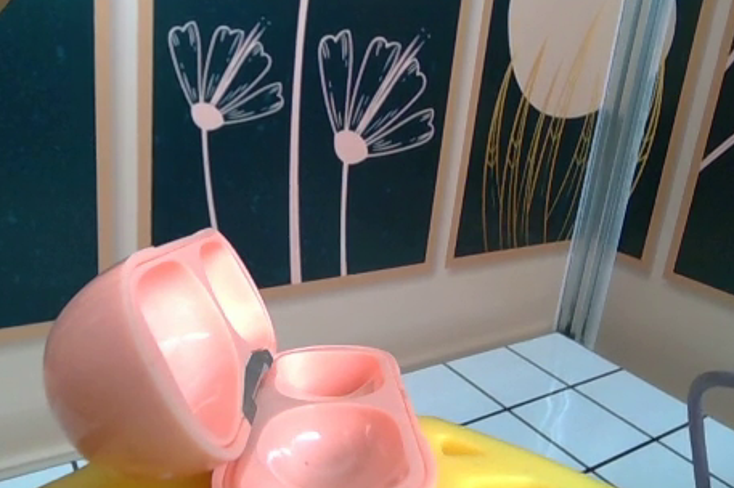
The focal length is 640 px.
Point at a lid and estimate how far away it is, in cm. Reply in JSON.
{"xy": [146, 334], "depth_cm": 6.3}
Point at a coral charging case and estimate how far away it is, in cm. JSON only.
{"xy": [169, 379], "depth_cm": 6.3}
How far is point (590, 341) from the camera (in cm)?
85.8
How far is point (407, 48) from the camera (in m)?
0.611
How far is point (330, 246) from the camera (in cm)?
63.3
